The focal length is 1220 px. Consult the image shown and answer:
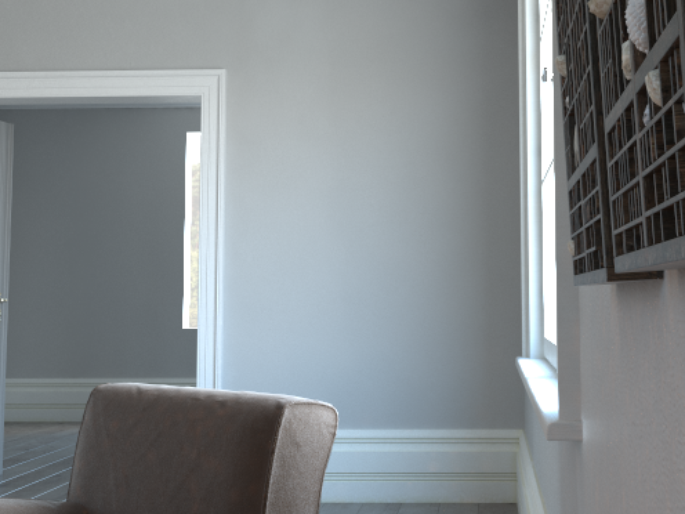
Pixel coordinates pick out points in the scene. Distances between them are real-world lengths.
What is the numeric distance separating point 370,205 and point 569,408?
3.99 m

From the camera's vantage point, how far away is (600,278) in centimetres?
128

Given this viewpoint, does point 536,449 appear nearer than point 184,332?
Yes

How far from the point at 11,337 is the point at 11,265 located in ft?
1.99

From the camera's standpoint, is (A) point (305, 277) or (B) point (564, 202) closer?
(B) point (564, 202)

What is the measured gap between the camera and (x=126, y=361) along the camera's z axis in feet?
34.7

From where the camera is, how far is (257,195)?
6383mm

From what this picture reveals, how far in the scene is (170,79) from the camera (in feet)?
21.1

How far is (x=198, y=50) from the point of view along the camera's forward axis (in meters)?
6.44

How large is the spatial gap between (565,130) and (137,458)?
1.69 metres

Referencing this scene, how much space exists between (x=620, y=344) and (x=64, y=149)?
31.3 ft

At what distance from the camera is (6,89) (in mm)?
6541

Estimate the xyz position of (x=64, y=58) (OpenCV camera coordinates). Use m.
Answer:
(-1.46, -1.05, 6.53)

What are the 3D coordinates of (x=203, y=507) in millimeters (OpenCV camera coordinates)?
(-303, 550, 2784)

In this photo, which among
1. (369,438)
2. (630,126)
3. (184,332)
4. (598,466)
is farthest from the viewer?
(184,332)

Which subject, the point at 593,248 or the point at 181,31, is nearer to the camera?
the point at 593,248

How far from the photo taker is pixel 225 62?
6.43 m

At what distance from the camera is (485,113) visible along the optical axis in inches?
246

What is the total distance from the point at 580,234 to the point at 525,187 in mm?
3379

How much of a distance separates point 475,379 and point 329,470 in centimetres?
86

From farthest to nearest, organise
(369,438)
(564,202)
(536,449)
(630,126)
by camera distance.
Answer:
(369,438)
(536,449)
(564,202)
(630,126)

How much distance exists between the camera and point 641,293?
139 cm

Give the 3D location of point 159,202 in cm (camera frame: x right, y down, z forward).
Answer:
(-155, -47, 1058)
